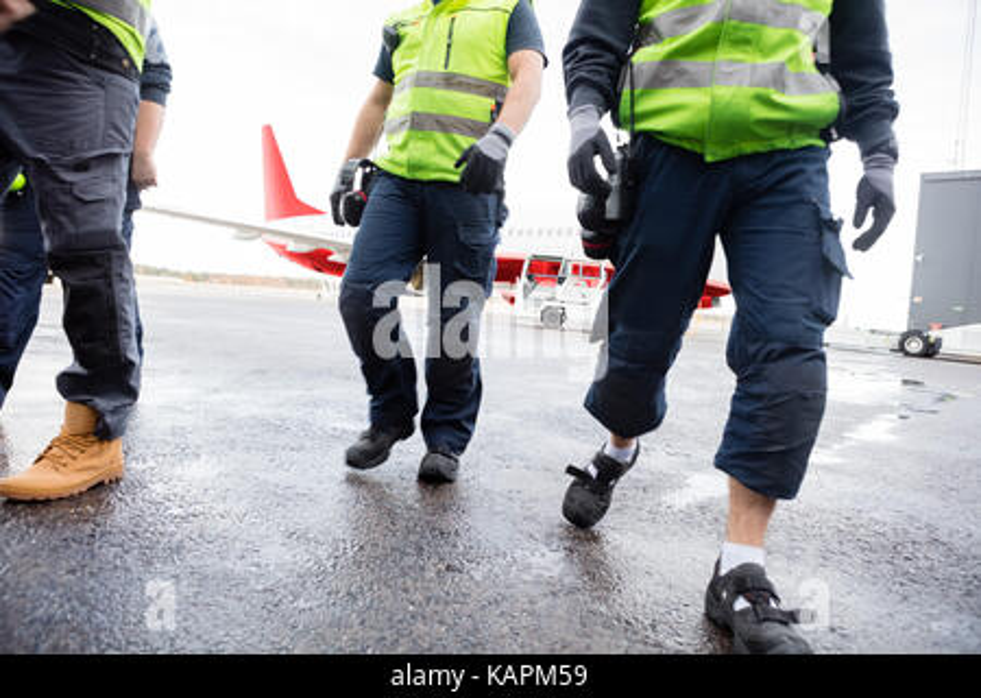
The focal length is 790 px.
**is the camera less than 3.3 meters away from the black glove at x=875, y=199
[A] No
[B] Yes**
[B] Yes

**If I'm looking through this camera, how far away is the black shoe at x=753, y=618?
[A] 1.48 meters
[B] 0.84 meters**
[A] 1.48 meters

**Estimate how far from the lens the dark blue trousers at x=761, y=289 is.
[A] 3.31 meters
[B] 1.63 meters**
[B] 1.63 meters

